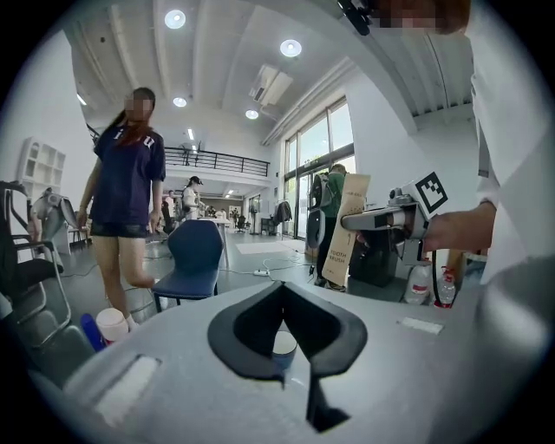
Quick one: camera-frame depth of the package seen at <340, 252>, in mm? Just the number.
226
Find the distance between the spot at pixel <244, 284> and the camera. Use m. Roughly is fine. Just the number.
1.51
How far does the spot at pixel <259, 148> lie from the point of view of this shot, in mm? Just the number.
5730
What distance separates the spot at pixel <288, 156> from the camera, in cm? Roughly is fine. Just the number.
546
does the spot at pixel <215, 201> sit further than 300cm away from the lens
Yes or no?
Yes
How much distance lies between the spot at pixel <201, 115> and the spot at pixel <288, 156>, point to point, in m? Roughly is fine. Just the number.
4.29
